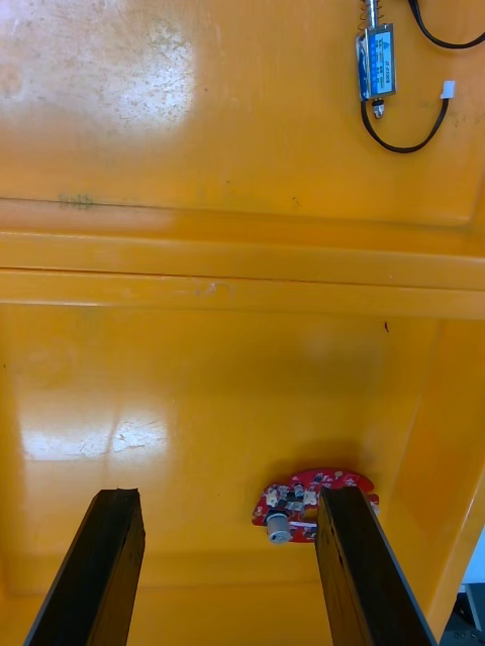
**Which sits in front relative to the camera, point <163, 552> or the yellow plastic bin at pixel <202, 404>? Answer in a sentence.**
Of point <163, 552> and the yellow plastic bin at pixel <202, 404>, the lower depth value goes to the yellow plastic bin at pixel <202, 404>.

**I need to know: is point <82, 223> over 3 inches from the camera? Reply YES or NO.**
YES.

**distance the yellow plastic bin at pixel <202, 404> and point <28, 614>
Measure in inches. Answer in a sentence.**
A string stretched from the yellow plastic bin at pixel <202, 404> to point <28, 614> would measure 8.7 inches.

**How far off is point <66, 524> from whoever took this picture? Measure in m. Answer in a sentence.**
In this image, the depth of point <66, 524> is roughly 0.292 metres.

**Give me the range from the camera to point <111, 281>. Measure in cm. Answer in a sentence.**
The z-distance from the camera to point <111, 281> is 16.4 centimetres.

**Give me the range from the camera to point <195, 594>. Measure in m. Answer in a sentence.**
Looking through the camera, point <195, 594> is about 0.324 metres away.

